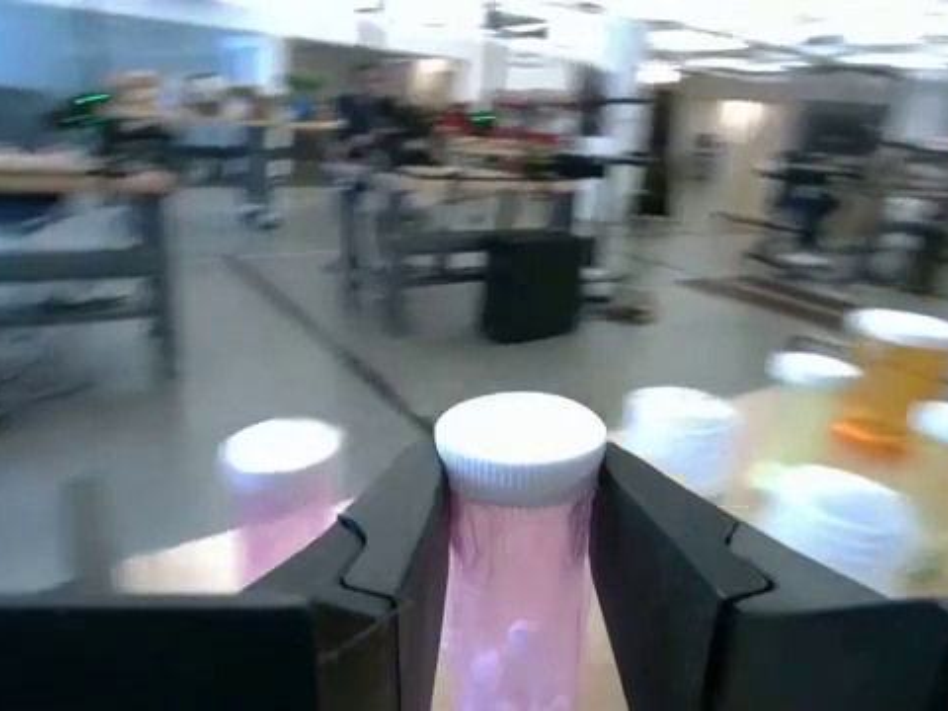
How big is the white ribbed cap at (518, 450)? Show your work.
True size ≈ 2.4 cm
Edges: (439, 450), (603, 450)
Size in pixels = 603 − 439 = 164 px
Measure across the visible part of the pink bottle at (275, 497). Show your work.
True size ≈ 2.4 cm
Edges: (237, 506), (337, 485)
Size in pixels = √((337 − 237)² + (506 − 485)²) = 102 px
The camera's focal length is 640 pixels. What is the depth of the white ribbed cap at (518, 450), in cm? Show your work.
Depth = focal length × true size / size in pixels = 640 × 2.4 / 164 = 9.4 cm
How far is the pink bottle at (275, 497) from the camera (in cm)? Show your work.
Depth = focal length × true size / size in pixels = 640 × 2.4 / 102 = 15.1 cm
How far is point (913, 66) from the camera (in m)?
4.430
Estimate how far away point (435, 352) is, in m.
3.068
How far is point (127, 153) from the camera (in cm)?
246.3
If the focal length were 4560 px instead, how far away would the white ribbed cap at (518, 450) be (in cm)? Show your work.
Depth = focal length × true size / size in pixels = 4560 × 2.4 / 164 = 66.7 cm
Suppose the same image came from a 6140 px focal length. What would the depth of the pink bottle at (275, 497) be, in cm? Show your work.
Depth = focal length × true size / size in pixels = 6140 × 2.4 / 102 = 144.5 cm
